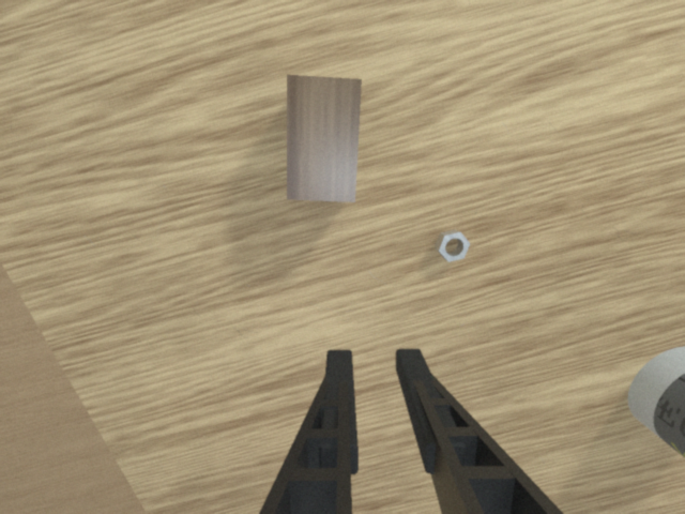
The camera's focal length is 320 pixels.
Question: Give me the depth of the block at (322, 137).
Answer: approximately 11.5 centimetres

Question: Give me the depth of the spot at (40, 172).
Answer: approximately 13.7 centimetres

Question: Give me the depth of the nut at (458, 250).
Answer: approximately 15.2 centimetres

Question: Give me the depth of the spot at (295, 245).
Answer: approximately 15.1 centimetres

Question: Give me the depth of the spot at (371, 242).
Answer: approximately 15.2 centimetres

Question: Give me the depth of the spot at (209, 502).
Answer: approximately 18.9 centimetres

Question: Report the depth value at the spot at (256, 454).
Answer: approximately 18.1 centimetres

